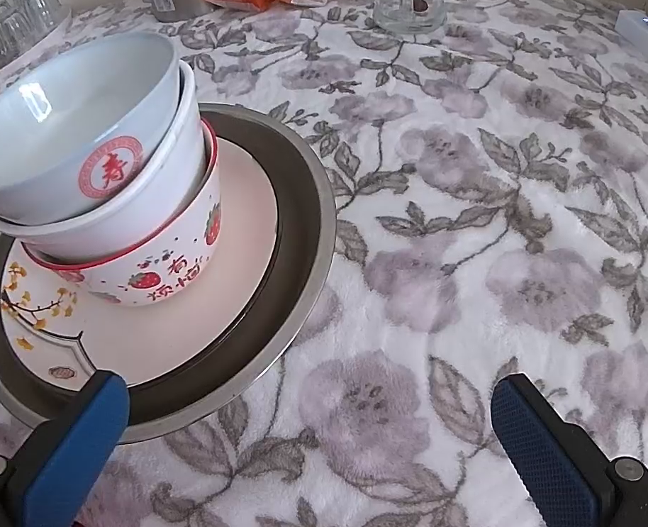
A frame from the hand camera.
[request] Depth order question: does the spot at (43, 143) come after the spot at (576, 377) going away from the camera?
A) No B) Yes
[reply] A) No
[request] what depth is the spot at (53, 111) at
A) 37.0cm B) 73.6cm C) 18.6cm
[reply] C) 18.6cm
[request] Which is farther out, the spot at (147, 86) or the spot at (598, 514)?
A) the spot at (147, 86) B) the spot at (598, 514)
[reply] A) the spot at (147, 86)
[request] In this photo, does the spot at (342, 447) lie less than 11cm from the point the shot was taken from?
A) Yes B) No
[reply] B) No
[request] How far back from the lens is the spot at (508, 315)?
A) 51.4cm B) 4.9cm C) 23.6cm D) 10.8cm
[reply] C) 23.6cm
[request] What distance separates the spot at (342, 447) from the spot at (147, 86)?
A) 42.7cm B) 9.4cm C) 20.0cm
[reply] C) 20.0cm
